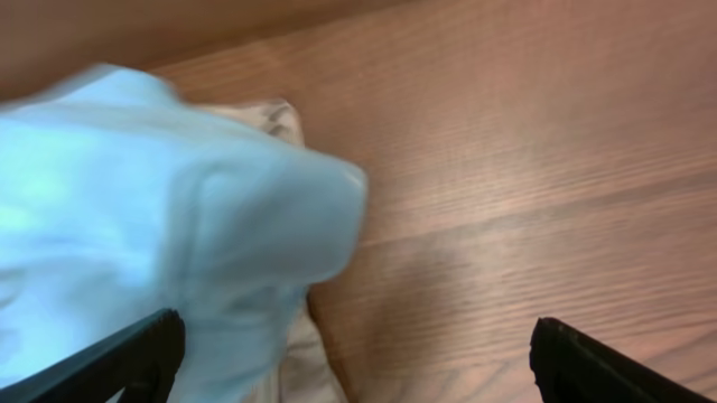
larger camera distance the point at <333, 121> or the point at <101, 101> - The point at <333, 121>
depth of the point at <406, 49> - 26.0cm
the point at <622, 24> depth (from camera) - 24.5cm
